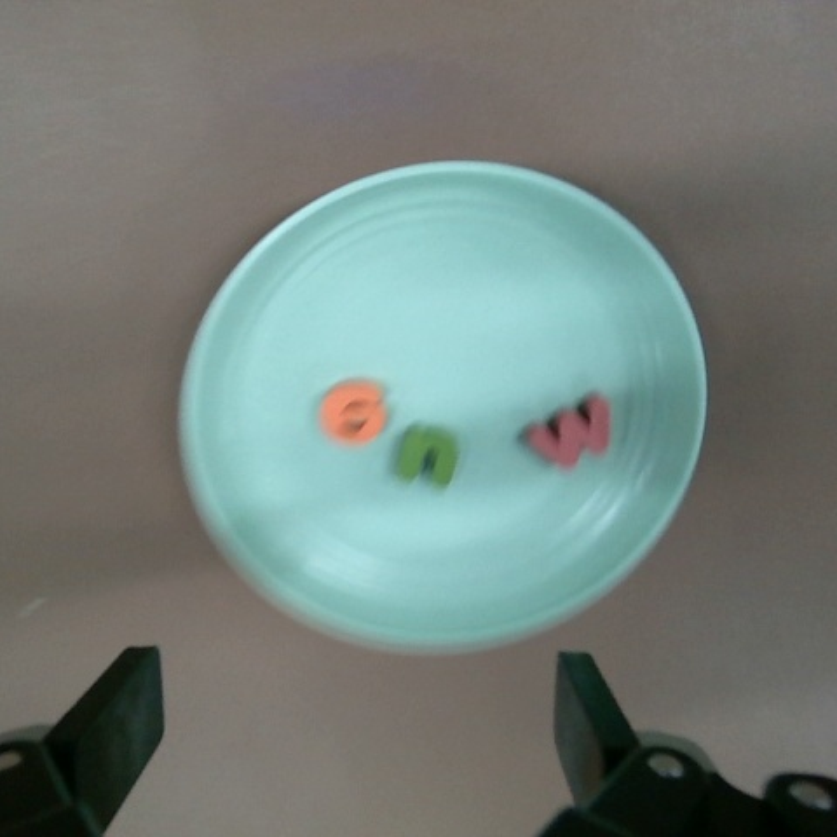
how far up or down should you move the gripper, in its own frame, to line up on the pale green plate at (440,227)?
Viewed through the wrist-mounted camera, the pale green plate at (440,227) is displaced vertically from the gripper's boresight by 4.7 inches up.
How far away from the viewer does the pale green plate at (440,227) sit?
The pale green plate at (440,227) appears at a camera distance of 9.6 inches.
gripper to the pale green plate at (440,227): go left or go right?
Aligning the TCP with the pale green plate at (440,227) requires a shift to the right.
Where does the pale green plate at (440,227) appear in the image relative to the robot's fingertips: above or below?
In the image, the pale green plate at (440,227) is above the robot's fingertips.
